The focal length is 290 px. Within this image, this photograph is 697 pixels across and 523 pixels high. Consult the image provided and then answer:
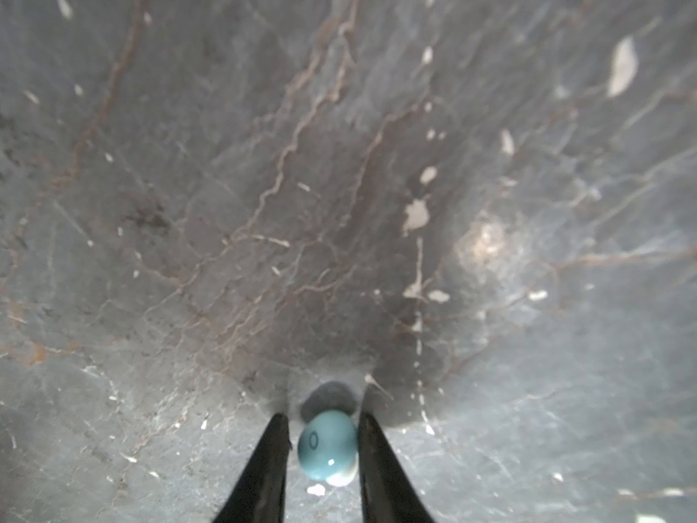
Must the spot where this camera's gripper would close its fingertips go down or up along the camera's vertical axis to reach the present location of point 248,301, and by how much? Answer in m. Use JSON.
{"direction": "up", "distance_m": 0.041}

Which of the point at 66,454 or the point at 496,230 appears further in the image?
the point at 66,454

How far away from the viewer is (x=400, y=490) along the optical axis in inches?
2.53

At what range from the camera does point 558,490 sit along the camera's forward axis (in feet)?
0.336

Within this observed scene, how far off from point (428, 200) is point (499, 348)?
0.042 metres

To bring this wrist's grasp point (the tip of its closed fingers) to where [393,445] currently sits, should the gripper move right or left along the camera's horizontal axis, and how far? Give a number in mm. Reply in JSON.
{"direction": "right", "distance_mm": 24}

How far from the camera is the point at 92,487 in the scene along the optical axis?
0.459ft

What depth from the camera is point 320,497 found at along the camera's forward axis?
12.0 centimetres

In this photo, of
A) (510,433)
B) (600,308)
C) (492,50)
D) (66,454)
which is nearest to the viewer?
(492,50)

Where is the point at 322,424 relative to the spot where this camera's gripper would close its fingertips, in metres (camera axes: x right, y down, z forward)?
(0.001, -0.004, -0.005)

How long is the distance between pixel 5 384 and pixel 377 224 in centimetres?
15.9

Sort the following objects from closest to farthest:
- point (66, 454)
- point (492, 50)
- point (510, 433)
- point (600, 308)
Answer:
1. point (492, 50)
2. point (600, 308)
3. point (510, 433)
4. point (66, 454)

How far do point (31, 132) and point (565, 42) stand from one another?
4.17 inches

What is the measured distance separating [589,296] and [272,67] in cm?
8.0

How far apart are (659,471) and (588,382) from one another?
4.2cm

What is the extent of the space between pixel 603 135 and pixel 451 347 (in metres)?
0.051

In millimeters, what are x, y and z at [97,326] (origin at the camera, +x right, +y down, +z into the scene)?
(-80, 19, 86)

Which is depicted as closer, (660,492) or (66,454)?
(660,492)

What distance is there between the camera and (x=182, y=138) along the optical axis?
5.9cm

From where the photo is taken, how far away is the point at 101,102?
5.7 centimetres

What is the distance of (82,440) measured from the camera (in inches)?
4.70

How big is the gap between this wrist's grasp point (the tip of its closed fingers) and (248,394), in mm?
26

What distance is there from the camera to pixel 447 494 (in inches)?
4.33

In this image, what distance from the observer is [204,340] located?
8.5 cm

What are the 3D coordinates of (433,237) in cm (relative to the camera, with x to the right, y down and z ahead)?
(1.8, -0.5, 6.5)

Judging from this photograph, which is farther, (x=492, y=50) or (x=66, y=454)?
(x=66, y=454)

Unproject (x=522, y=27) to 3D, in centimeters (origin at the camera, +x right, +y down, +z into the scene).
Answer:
(2.7, -3.4, 4.9)
